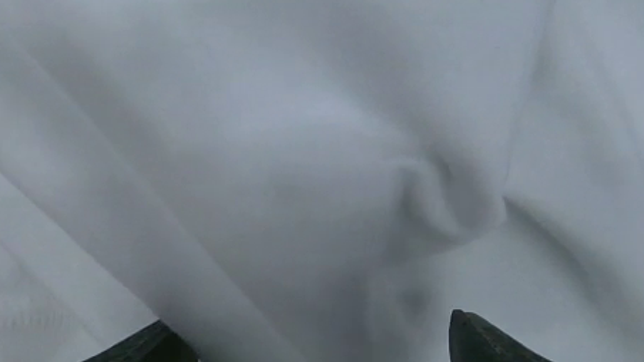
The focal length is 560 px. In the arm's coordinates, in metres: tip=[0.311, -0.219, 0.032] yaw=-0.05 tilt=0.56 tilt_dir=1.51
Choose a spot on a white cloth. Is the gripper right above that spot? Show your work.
White cloth: at (291, 136)
Spot straight below the gripper: (323, 314)
Error right in the image ~ -0.006 m
Error up in the image ~ 0.048 m
Image right, in the arm's axes = (cos(yaw), sin(yaw)) = (cos(-0.05), sin(-0.05)) = (0.999, -0.050)
Image up, in the arm's axes = (-sin(yaw), cos(yaw)) = (0.050, 0.999)
Move = error right * image right + error up * image up = -0.006 * (0.999, -0.050) + 0.048 * (0.050, 0.999) = (-0.004, 0.048) m
Target = tip + move = (0.311, -0.219) + (-0.004, 0.048) = (0.307, -0.171) m
Length of the move = sqrt((-0.004)**2 + 0.048**2) = 0.048 m
Lined up (within 0.02 m)? 0.048 >= 0.02, so no
